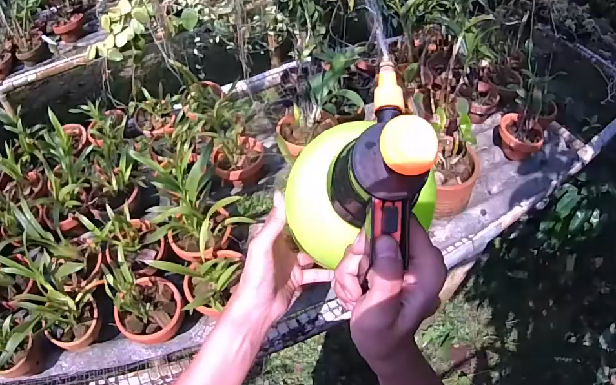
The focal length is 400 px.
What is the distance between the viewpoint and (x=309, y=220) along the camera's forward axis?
336 mm

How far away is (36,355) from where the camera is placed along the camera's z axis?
65.0 centimetres

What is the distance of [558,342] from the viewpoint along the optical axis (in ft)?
4.38

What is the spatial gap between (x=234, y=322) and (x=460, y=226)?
71.6cm

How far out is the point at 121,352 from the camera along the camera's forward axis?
739mm

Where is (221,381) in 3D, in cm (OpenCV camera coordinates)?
(-8.6, 20.8, 39.1)

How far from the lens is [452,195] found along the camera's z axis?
90.5cm

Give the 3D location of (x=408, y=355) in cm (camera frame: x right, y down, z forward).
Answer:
(7.7, 12.3, 27.4)

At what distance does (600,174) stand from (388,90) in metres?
1.54

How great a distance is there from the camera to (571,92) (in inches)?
58.78

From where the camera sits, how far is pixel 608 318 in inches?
51.04

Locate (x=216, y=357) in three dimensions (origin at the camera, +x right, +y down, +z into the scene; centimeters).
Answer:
(-9.1, 17.8, 39.2)

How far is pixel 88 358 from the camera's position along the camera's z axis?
0.72 metres

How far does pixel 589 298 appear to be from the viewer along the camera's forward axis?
4.602 ft
